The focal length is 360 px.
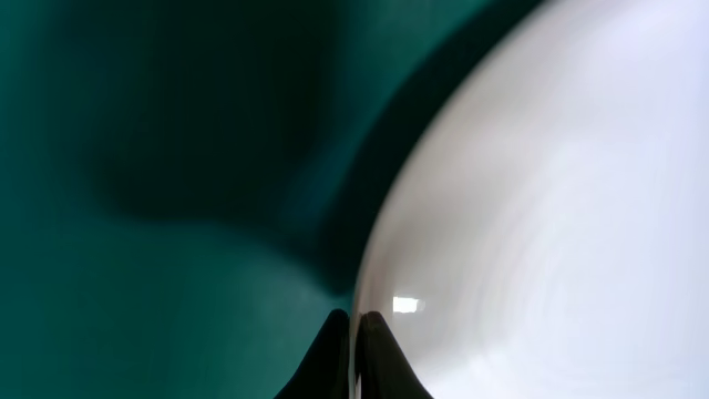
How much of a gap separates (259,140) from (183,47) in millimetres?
26

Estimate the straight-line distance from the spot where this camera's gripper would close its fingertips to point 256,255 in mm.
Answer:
34

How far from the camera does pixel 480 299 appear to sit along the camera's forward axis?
11.5 centimetres

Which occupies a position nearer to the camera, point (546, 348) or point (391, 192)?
point (391, 192)

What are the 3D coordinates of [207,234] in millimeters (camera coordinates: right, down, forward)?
(-41, 9, 99)

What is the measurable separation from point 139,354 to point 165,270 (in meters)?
0.04

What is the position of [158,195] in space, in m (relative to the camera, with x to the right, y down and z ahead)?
(-0.051, -0.001, 0.093)

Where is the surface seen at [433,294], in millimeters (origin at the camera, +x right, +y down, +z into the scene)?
(24, 29, 110)

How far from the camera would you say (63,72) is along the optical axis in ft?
0.26

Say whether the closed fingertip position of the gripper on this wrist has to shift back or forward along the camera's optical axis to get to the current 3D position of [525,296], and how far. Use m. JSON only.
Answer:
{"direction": "forward", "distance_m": 0.022}

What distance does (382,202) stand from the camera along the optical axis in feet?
0.33

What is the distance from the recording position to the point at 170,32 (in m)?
0.08

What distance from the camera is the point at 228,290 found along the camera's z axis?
0.351 ft

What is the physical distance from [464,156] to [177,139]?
73 mm

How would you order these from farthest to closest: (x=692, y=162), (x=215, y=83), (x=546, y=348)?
1. (x=546, y=348)
2. (x=692, y=162)
3. (x=215, y=83)

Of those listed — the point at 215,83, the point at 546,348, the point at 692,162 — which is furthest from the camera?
the point at 546,348

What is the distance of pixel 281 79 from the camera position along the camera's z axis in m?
0.09

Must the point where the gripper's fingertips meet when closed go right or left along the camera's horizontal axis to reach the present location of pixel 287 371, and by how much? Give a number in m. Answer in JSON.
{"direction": "left", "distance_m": 0.022}

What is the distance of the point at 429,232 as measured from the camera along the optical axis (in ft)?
0.34

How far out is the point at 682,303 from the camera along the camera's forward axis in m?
0.12

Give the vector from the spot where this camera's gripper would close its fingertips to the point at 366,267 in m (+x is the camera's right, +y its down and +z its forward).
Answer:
(0.004, -0.014, 0.009)

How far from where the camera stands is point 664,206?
11.0 centimetres

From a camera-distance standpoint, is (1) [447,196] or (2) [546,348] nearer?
(1) [447,196]

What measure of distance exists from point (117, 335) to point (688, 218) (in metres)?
0.18

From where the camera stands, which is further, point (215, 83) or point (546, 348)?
point (546, 348)

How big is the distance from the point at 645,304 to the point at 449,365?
0.07 m

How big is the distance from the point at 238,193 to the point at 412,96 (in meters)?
0.05
